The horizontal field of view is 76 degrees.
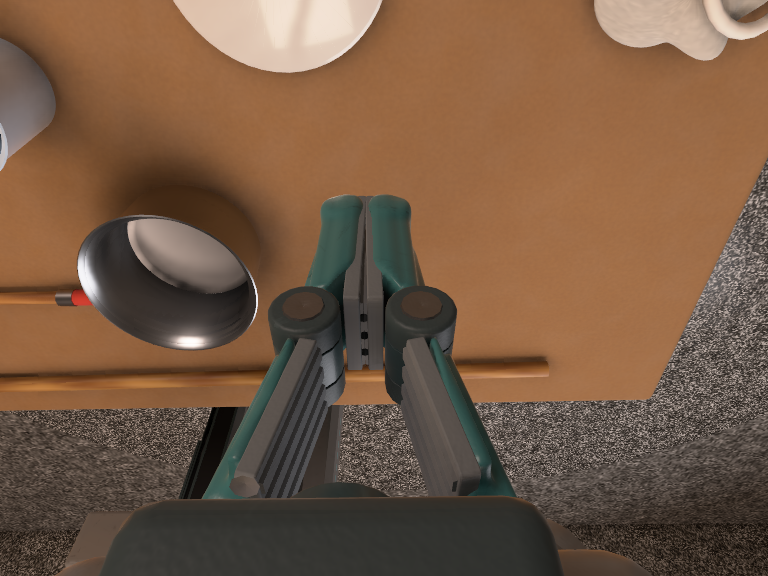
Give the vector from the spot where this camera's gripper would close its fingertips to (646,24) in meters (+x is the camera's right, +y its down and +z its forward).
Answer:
(0.219, -0.207, 0.267)

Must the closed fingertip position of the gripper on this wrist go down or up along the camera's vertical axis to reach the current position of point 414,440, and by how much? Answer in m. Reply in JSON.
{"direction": "down", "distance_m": 0.039}

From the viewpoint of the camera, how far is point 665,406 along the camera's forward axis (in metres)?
2.009

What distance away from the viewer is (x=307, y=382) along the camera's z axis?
0.091m

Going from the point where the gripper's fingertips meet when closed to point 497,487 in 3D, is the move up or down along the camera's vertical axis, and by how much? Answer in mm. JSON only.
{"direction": "down", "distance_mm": 40}

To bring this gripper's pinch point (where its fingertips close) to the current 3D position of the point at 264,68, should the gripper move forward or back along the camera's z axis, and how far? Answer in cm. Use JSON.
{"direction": "forward", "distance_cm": 30.7}

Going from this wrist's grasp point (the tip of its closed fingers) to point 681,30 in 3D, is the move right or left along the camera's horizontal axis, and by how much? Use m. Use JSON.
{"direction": "right", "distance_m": 0.247}

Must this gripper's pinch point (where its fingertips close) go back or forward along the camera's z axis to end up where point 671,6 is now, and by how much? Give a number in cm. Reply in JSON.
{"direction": "forward", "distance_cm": 25.6}

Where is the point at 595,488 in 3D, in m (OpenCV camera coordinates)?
(1.037, 0.983, 2.419)

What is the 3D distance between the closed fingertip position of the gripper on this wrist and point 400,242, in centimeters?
1.8

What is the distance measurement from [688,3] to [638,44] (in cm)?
4.2

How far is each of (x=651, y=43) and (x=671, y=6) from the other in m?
0.030

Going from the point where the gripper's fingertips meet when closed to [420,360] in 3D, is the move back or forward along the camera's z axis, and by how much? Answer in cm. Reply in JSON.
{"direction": "back", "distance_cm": 4.4}

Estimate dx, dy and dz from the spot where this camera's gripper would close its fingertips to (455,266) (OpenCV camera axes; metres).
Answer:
(0.091, -0.018, 0.457)

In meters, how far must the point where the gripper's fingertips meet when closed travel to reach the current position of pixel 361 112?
0.377

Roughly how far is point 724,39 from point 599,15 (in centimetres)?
10.5

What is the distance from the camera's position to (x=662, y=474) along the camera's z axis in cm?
233.5

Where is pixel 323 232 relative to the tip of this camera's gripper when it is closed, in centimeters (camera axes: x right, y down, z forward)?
(-1.0, -0.6, -1.1)

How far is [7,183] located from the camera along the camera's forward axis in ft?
1.728

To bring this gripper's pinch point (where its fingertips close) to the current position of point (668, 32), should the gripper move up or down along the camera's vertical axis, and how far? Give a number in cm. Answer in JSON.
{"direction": "up", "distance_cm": 20.2}
